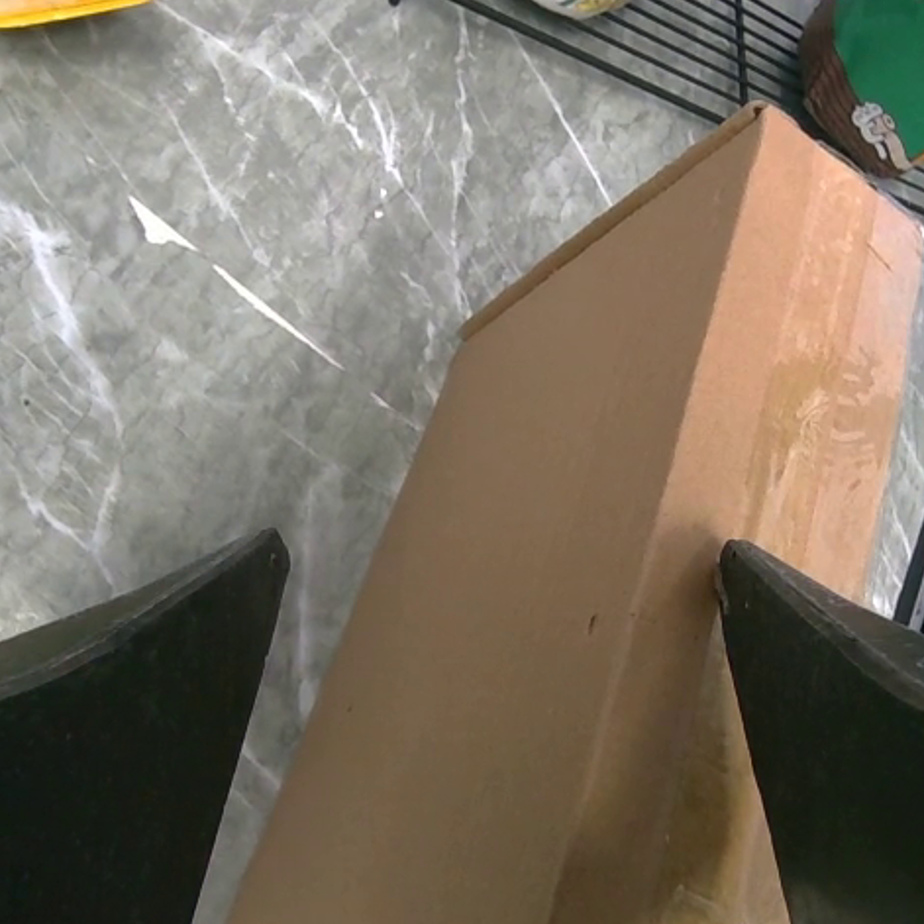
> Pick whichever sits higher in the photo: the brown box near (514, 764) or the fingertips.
In the photo, the fingertips appear higher than the brown box near (514, 764).
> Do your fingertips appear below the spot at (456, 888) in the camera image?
No.
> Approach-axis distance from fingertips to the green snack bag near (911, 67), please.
Around 14.5 inches forward.
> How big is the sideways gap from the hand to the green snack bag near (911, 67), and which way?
I'd say 8.6 inches right.
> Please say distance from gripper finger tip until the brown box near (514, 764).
roughly 1.6 inches
